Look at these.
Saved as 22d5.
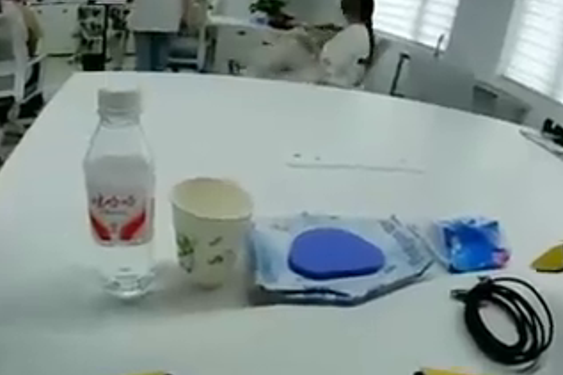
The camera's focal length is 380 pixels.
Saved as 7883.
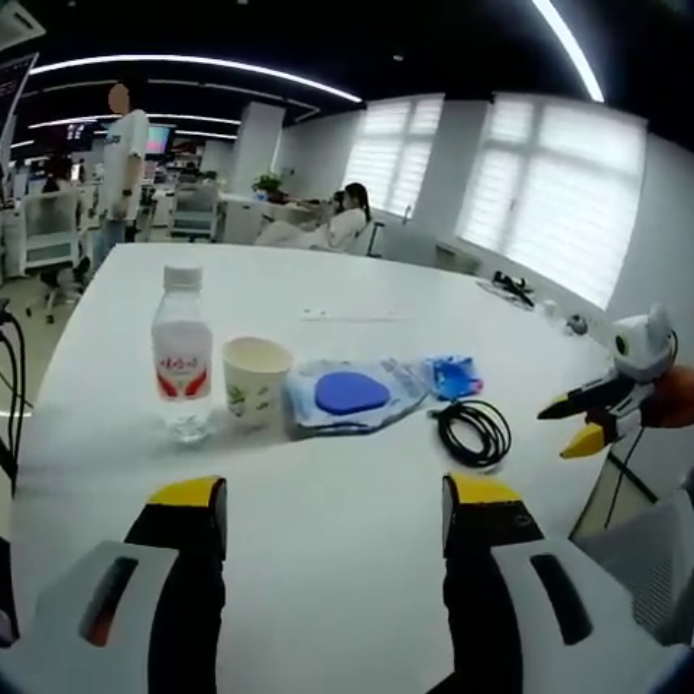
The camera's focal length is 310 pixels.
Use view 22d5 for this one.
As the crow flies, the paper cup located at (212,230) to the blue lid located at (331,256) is 14.8 centimeters.
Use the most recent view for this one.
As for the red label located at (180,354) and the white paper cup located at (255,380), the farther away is the white paper cup.
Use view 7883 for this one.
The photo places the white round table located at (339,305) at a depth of 71.1 centimeters.
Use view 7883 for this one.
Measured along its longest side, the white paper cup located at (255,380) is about 9.7 centimeters.
